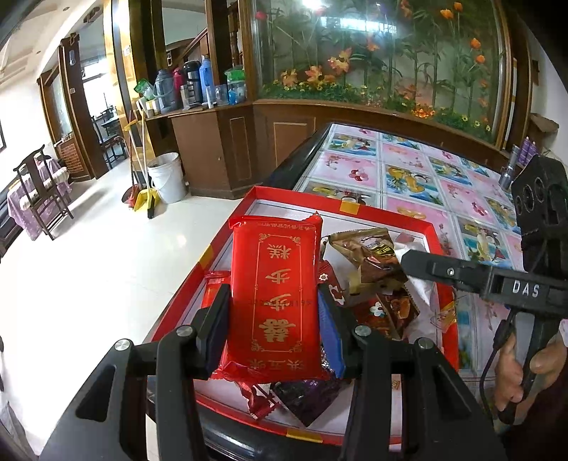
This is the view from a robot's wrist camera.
point <286, 95> depth value = 121cm
foreground pick, point <223, 344> vs point <157, 236> = point <223, 344>
depth at point <94, 243> = 143cm
